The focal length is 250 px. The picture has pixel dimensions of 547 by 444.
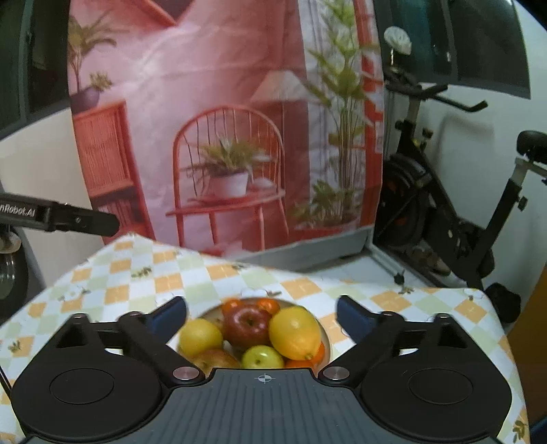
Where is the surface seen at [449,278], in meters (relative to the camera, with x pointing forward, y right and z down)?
(1.060, 0.976, 0.206)

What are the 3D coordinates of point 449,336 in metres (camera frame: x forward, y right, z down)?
(0.069, 0.068, 0.035)

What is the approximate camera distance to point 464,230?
0.727 m

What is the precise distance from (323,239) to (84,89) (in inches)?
46.26

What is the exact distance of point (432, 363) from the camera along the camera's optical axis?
5.3 centimetres

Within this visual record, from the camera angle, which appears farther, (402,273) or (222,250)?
(402,273)

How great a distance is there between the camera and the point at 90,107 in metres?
0.631

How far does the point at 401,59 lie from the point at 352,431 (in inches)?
70.49

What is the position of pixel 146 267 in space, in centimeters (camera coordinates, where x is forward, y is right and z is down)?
(52.6, -25.7, 6.3)

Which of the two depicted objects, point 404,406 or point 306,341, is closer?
point 404,406

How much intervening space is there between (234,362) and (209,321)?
75 mm

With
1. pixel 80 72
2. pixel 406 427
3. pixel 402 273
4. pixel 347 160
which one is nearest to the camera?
pixel 406 427

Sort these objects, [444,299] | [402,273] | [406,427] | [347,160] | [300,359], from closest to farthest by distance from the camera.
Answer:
[406,427] < [300,359] < [444,299] < [347,160] < [402,273]

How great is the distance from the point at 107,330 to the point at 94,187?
0.895 metres

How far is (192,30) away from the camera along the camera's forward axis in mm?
626

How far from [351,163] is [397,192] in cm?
30.6

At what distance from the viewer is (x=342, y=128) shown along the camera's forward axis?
961 mm

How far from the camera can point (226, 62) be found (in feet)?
2.355

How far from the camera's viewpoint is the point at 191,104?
0.753 m

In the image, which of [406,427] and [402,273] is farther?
[402,273]

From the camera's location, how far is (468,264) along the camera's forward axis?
80.4cm

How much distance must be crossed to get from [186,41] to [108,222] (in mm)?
807

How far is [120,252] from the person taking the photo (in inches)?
23.48
